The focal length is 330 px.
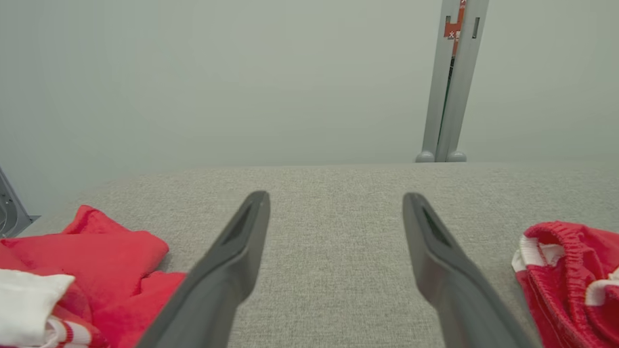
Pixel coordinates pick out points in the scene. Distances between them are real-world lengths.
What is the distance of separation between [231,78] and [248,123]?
0.306 ft

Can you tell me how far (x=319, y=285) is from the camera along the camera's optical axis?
22.8 cm

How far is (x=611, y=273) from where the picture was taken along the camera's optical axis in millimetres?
185

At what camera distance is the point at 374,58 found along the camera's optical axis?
1.979ft

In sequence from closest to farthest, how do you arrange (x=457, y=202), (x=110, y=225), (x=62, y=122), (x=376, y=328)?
(x=376, y=328) < (x=110, y=225) < (x=457, y=202) < (x=62, y=122)

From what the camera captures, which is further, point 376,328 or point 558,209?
point 558,209

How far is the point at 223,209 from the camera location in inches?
12.56

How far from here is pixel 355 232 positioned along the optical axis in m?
0.275

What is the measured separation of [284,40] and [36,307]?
542 millimetres

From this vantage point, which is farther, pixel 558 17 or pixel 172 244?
pixel 558 17

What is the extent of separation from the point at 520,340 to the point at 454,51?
63.5 cm

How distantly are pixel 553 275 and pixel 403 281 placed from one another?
0.297 feet

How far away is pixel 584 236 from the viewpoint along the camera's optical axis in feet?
0.622

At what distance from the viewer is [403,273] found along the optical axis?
0.764ft

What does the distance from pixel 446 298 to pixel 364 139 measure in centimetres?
62.3

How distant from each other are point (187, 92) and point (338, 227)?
19.69 inches

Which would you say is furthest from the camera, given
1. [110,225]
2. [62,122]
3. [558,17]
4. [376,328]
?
[62,122]

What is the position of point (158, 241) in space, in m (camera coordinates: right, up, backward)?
(-0.115, -0.052, -0.255)

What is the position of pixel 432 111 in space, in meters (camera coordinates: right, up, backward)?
(0.244, 0.124, -0.647)

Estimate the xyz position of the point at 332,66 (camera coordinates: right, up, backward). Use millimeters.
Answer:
(43, 198, -615)

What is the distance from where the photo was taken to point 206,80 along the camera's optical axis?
25.28 inches

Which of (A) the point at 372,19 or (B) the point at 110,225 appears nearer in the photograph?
(B) the point at 110,225

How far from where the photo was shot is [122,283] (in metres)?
0.206
